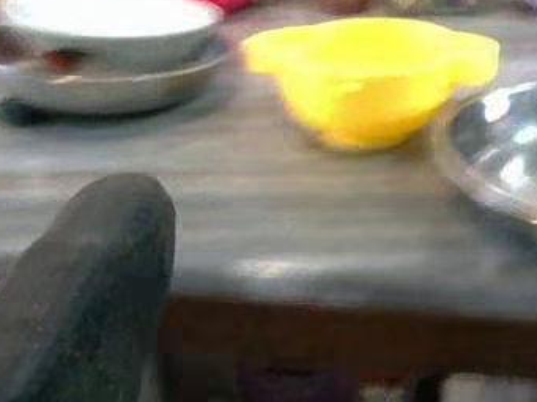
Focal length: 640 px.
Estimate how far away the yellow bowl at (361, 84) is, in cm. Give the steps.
Physical span: about 12.0 cm
Edges: (279, 84), (484, 84)
Span in the image = 484 - 279 = 205 px
Distance = focal length * physical span / span in the image = 640 * 12.0 / 205 = 37.5 cm
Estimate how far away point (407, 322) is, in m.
0.300
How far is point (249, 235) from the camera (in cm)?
31.6
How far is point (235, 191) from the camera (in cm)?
35.2
